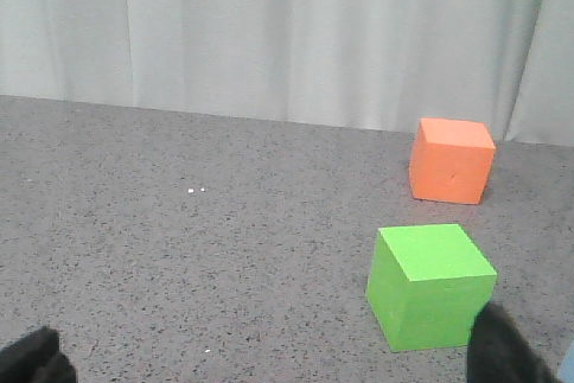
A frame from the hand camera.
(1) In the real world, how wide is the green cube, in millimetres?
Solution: 92 millimetres
